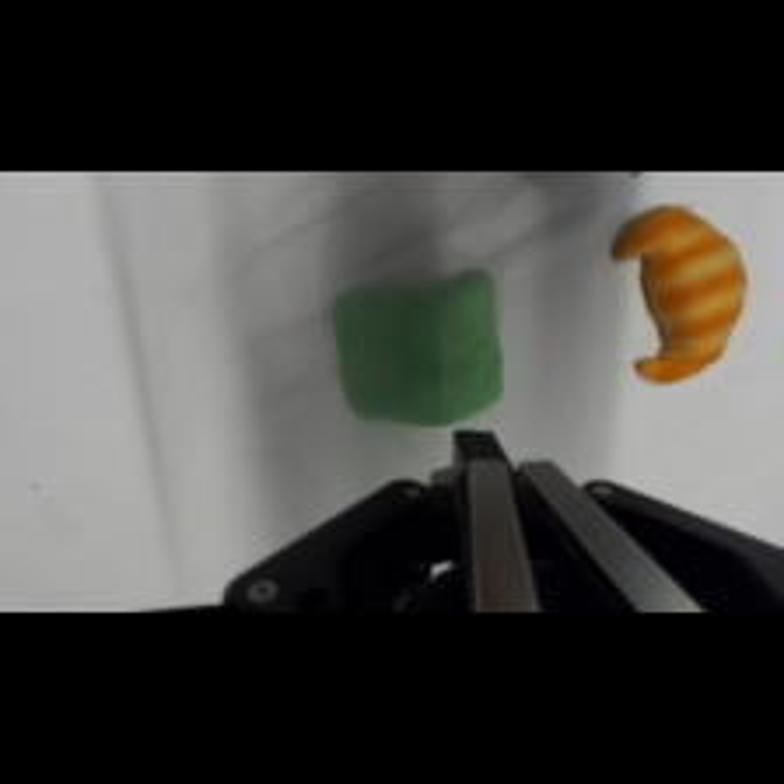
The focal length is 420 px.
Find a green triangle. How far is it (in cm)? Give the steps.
Pixel: (421, 351)
Opposite edges: (339, 366), (499, 342)
Size in the image = √((499 - 339)² + (366 - 342)²) = 162 px
True size ≈ 9.9 cm
Distance = focal length · true size / size in the image = 420 · 9.9 / 162 = 25.7 cm
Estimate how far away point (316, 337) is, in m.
0.265
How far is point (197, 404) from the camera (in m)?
0.269
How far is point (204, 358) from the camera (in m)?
0.262
